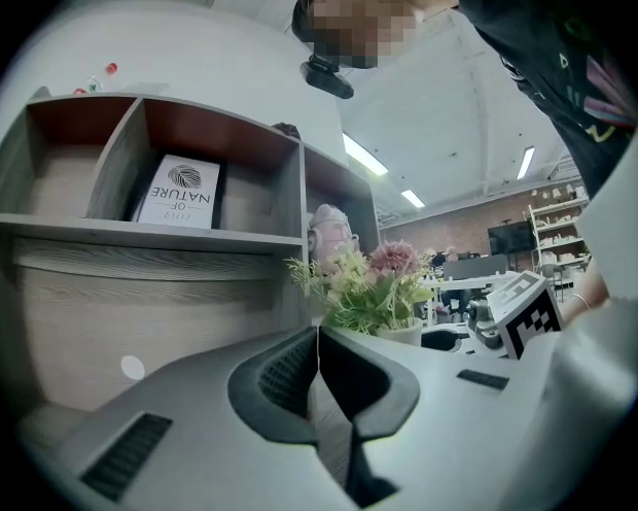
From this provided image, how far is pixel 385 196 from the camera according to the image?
4543mm

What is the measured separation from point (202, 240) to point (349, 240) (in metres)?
0.281

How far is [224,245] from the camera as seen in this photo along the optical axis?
0.226 meters

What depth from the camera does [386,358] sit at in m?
0.063

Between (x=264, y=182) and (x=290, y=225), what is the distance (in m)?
0.186

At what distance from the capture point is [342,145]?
663mm

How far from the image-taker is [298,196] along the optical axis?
275mm

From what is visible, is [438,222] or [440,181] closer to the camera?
[440,181]

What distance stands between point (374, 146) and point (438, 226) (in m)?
4.628

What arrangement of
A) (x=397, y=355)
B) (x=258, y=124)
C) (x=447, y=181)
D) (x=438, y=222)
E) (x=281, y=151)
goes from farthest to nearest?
1. (x=438, y=222)
2. (x=447, y=181)
3. (x=281, y=151)
4. (x=258, y=124)
5. (x=397, y=355)

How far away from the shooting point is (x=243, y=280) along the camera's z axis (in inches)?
12.45

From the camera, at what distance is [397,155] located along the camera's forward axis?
2.783 metres

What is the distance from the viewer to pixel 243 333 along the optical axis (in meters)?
0.300

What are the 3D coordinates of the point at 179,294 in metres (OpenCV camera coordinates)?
(-0.263, 0.074, 0.231)

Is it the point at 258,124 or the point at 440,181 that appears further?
the point at 440,181

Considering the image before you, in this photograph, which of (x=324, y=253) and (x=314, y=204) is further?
(x=314, y=204)

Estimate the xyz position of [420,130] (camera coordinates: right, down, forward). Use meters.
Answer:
(1.849, -2.272, 2.051)

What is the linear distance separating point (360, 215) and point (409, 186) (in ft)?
15.637

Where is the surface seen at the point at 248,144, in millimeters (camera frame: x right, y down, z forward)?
(-150, -235, 270)

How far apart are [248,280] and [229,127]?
0.315 meters

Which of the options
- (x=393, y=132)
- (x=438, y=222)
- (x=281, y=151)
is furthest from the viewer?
(x=438, y=222)

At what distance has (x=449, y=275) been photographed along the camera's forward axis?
2622 millimetres

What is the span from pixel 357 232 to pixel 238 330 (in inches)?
16.61
